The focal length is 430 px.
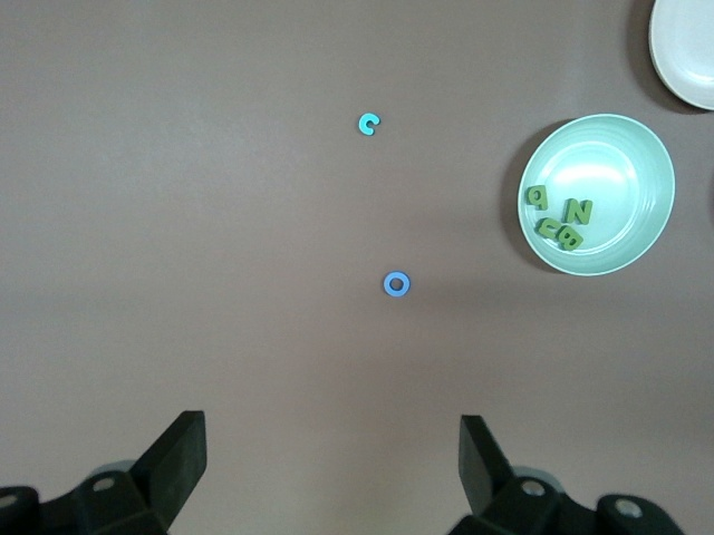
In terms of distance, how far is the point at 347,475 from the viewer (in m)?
0.62

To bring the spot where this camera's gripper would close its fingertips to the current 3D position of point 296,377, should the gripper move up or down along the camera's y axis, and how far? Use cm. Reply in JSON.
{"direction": "down", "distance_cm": 8.2}

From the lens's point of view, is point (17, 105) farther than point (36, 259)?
No

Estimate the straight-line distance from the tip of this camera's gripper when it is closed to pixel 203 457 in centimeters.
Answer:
4.7

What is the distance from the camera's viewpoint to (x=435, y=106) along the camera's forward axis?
20.78 inches

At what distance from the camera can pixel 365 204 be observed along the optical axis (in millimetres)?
549

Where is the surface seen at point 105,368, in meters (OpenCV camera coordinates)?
(-0.345, 0.130, 0.580)

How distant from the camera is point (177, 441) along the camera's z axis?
127 mm

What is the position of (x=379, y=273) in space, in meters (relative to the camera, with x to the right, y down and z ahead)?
(0.025, 0.002, 0.567)

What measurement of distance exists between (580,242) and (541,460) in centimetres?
32.5

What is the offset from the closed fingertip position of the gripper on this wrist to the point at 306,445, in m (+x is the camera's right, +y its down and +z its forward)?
(-0.067, 0.184, 0.448)

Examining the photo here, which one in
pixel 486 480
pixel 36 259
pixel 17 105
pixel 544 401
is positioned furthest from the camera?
pixel 544 401

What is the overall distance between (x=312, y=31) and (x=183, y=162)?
0.724 ft

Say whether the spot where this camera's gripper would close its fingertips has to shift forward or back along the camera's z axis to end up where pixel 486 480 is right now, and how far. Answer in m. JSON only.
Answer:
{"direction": "back", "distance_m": 0.048}

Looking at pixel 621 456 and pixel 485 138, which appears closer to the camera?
pixel 485 138

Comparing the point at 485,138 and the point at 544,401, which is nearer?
the point at 485,138

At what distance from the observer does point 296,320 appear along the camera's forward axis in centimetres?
57.6

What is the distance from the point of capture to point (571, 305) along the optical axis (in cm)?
58.5

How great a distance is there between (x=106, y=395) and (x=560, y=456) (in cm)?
65.1

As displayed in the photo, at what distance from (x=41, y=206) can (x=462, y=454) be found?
59.9cm

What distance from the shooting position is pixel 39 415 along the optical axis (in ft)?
1.94

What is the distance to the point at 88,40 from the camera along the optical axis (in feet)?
1.64

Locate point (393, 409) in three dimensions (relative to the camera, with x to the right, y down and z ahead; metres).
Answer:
(0.046, 0.193, 0.606)

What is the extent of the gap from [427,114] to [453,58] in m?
0.07

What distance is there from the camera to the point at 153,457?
0.12 metres

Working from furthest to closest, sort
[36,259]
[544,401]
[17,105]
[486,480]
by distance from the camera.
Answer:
[544,401] > [36,259] > [17,105] > [486,480]

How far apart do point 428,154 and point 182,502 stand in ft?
1.59
